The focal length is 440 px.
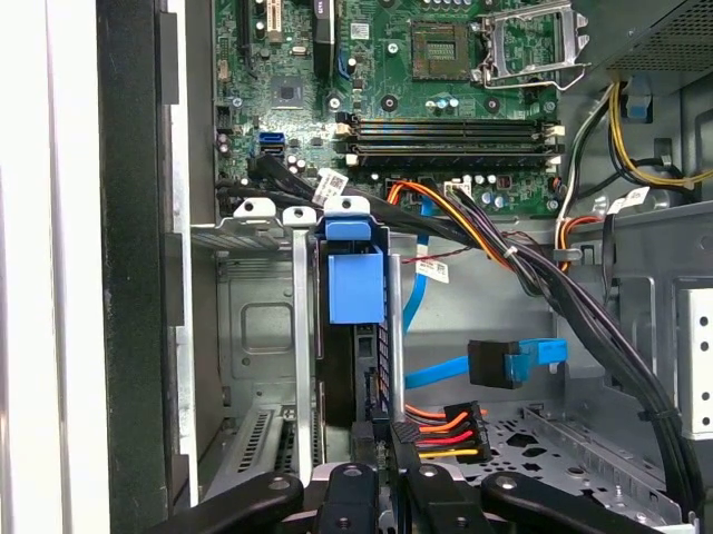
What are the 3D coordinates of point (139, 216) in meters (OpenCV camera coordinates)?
(-0.071, -0.019, 0.145)

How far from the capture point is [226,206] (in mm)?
293

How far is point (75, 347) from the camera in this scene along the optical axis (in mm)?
311

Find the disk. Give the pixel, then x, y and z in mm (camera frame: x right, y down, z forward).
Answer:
(354, 277), at (0, 2, 168)

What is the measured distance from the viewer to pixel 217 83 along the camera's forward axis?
0.30 metres

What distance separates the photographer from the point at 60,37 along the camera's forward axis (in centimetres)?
31.0

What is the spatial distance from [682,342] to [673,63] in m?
0.21

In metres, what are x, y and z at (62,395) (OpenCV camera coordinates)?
(-0.207, 0.087, 0.310)

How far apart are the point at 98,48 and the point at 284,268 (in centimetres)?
19.1

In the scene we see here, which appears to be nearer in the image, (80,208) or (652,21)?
(652,21)

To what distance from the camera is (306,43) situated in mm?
307

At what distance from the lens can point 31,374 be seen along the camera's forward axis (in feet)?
1.01

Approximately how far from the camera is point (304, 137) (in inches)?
12.08

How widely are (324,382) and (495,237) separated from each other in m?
0.15

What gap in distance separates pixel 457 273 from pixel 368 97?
0.14 meters

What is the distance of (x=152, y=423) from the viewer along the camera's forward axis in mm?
145

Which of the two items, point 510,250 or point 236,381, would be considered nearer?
point 510,250

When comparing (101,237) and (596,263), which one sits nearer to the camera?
(101,237)

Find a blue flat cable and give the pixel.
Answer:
(447, 373)
